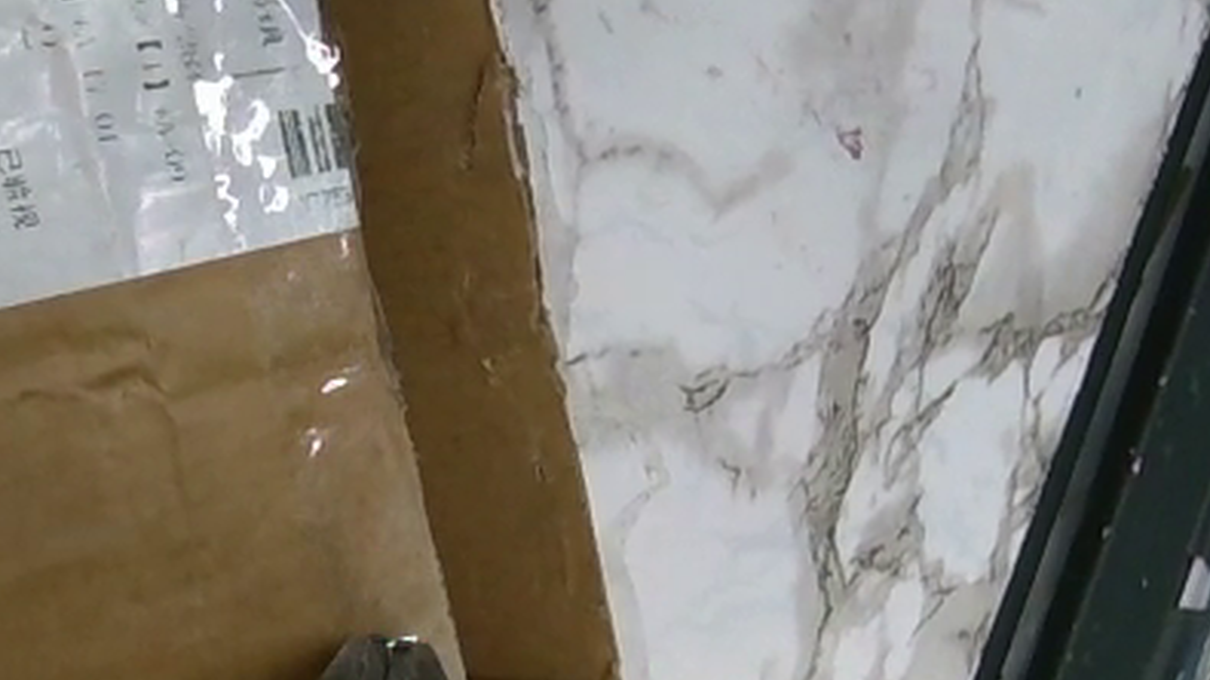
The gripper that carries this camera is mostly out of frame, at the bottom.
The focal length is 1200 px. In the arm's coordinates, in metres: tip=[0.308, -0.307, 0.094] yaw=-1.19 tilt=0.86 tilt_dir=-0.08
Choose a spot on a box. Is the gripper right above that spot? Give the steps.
Box: at (99, 488)
Going straight down, the gripper lands at: (207, 574)
Gap right in the picture ≈ -0.035 m
Gap up in the picture ≈ 0.024 m
Picture right, in the arm's axes = (cos(yaw), sin(yaw)) = (cos(-1.19), sin(-1.19)) = (0.372, -0.928)
Picture up, in the arm's axes = (-sin(yaw), cos(yaw)) = (0.928, 0.372)
Move = gap right * picture right + gap up * picture up = -0.035 * (0.372, -0.928) + 0.024 * (0.928, 0.372) = (0.009, 0.041) m
New position = tip + move = (0.308, -0.307) + (0.009, 0.041) = (0.317, -0.266) m
Distance to move = sqrt(0.009^2 + 0.041^2) = 0.042 m
Lined up (within 0.02 m)? 0.042 >= 0.02, so no
